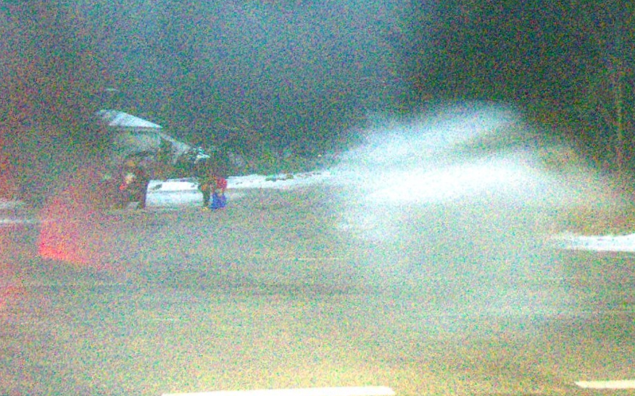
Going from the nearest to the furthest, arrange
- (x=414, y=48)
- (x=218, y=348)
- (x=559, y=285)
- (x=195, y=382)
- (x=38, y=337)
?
(x=195, y=382), (x=218, y=348), (x=38, y=337), (x=559, y=285), (x=414, y=48)

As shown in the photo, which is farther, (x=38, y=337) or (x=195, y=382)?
(x=38, y=337)

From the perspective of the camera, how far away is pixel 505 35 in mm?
38383

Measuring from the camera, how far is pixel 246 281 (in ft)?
49.2

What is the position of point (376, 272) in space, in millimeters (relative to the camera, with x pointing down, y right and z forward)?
(964, 796, 15845)

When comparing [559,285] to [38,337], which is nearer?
[38,337]

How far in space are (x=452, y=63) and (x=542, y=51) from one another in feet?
10.0

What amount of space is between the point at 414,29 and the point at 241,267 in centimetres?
2644

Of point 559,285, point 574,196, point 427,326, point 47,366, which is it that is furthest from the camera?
point 574,196

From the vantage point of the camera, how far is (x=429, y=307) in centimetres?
1208

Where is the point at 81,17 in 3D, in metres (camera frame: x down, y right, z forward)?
(-6.55, -8.98, 44.65)

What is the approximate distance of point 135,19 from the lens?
152 ft

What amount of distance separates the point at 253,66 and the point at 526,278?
5695 cm

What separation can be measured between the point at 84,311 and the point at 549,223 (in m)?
17.0

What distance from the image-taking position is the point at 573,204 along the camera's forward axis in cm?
2740

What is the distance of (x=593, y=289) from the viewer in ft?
45.7

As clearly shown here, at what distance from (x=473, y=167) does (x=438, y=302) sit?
28.4 metres

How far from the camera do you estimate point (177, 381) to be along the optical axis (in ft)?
26.2

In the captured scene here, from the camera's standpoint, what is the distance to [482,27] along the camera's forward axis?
39308 mm

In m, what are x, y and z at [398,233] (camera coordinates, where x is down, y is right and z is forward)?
(0.83, 2.00, 28.97)

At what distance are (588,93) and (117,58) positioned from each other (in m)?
18.0

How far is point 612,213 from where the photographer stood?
27036 millimetres

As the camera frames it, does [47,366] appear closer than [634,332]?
Yes
